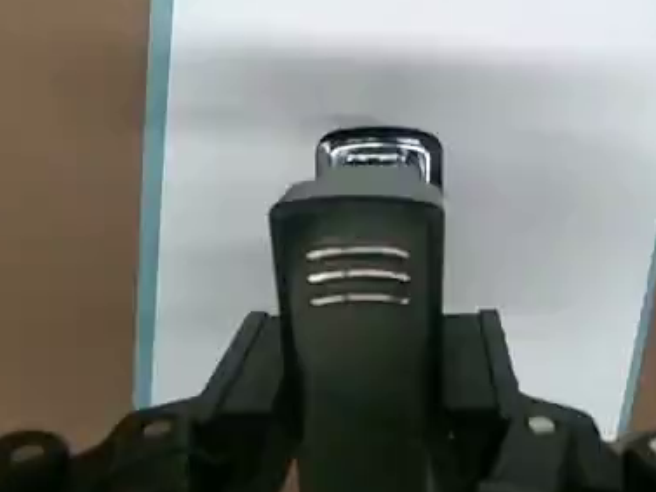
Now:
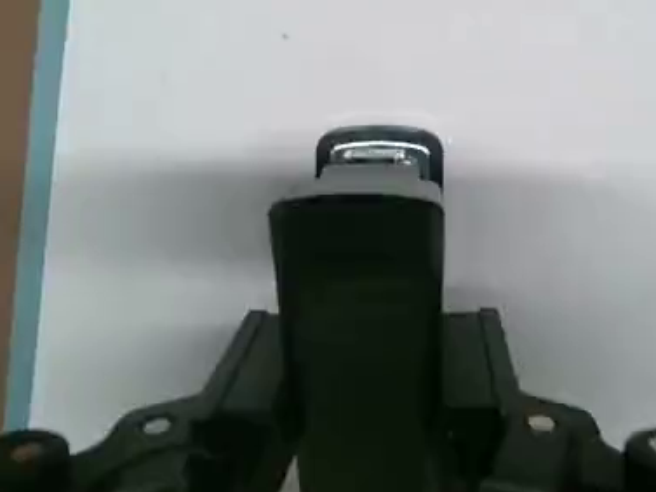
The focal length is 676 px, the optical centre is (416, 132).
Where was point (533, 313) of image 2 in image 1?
[568, 98]
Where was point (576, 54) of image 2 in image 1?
out of view
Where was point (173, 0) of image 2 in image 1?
out of view
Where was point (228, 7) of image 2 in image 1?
out of view
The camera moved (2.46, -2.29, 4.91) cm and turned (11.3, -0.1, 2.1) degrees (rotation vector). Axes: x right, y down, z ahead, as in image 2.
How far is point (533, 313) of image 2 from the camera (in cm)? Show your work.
Same point in image 1: (568, 98)
Lens distortion: small
Corrected for the turn = (568, 98) rotated by (-11.3, 0.1, -2.1) degrees = (572, 226)
Parallax in y = 226 - 313 = -87 px
Pixels from centre = 226 - 132 = 94 px
Depth = (focal length * move down - pixels from centre * move ahead) / parallax = (676 * (-2.29) - 94 * 4.91) / (-87) = (-1548.04 - 461.54) / (-87) = -2009.58 / (-87) = 23.1 cm
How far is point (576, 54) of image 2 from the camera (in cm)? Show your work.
Same point in image 1: out of view, so can't triangulate
Estimated depth ≈ 22.9 cm
